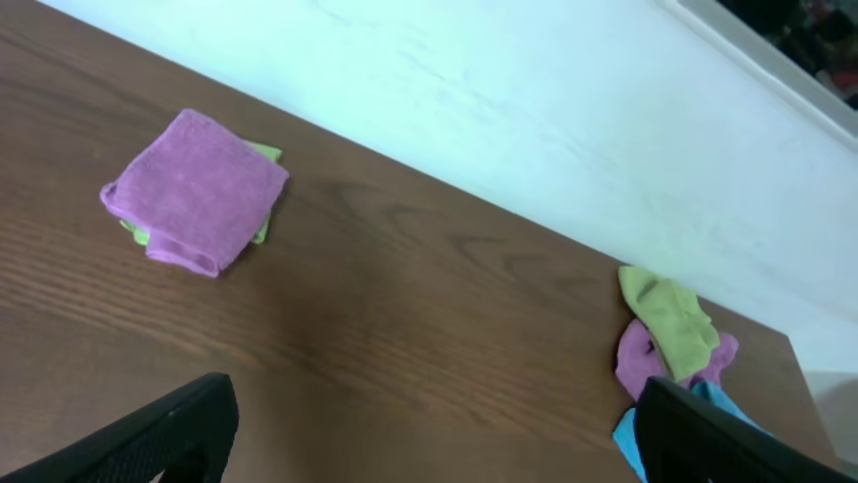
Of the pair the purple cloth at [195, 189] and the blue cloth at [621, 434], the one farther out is the blue cloth.
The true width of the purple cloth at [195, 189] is 14.3cm.
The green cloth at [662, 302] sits 75.0cm from the camera.
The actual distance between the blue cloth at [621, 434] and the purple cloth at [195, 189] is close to 62.8cm.
